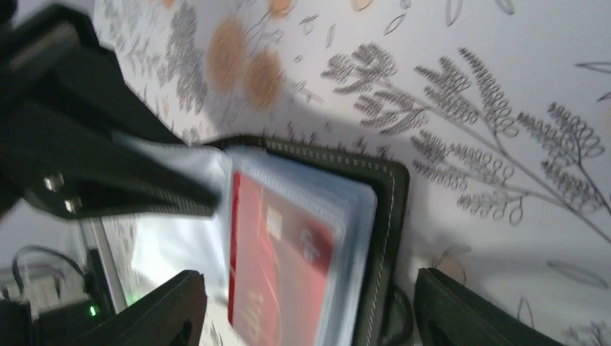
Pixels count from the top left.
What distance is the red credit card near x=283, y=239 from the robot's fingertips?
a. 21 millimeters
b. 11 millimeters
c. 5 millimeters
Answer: a
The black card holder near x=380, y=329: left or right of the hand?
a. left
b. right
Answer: b
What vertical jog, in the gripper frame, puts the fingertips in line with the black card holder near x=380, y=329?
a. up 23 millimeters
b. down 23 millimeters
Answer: b
